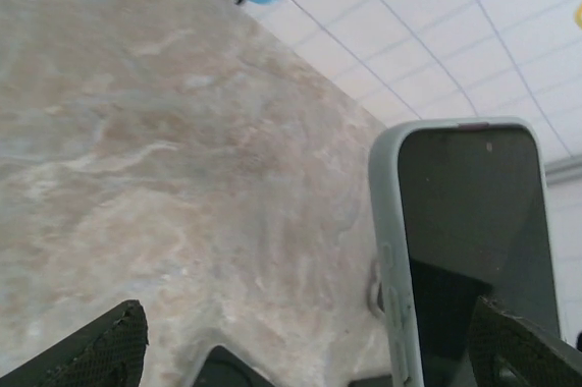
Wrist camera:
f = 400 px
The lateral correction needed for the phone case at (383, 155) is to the right.
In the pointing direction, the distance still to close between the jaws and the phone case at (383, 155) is 30 millimeters.
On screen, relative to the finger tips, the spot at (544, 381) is lower.
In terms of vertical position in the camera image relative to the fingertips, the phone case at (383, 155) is further up.
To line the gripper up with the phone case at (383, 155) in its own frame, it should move 20 millimeters right and 30 millimeters up.
